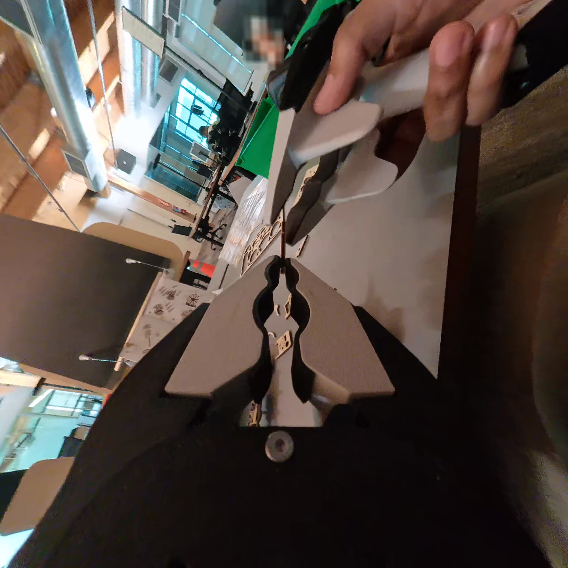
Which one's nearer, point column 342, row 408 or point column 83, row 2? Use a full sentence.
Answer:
In the depth comparison of point column 342, row 408 and point column 83, row 2, the closer one is point column 342, row 408.
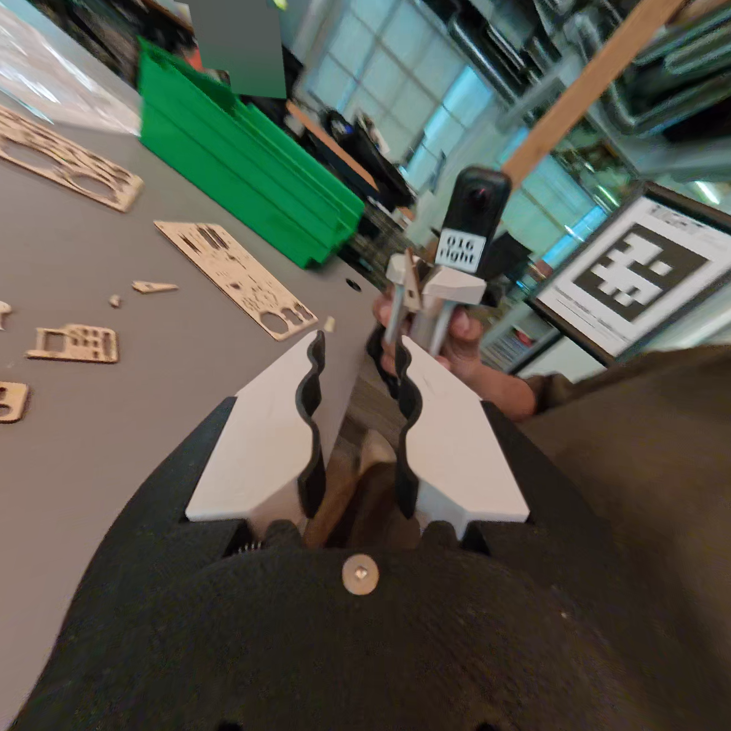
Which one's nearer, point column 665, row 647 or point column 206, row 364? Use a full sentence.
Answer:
In the depth comparison of point column 665, row 647 and point column 206, row 364, the closer one is point column 665, row 647.
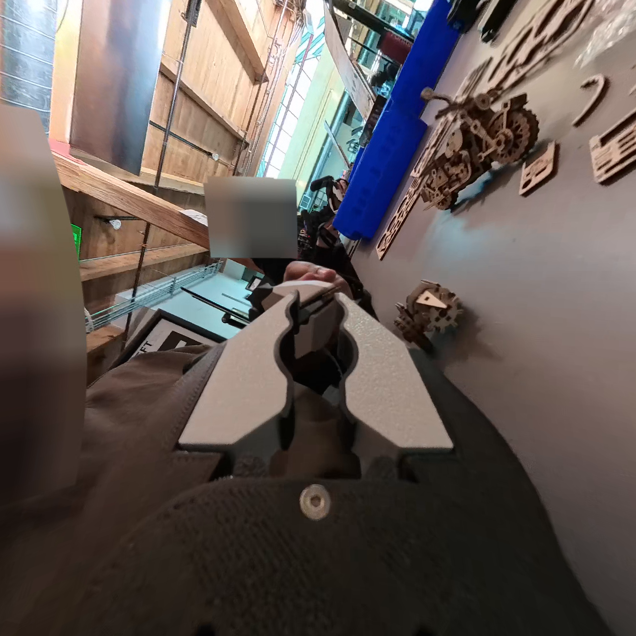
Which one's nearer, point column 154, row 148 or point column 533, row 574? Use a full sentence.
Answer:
In the depth comparison of point column 154, row 148 and point column 533, row 574, the closer one is point column 533, row 574.
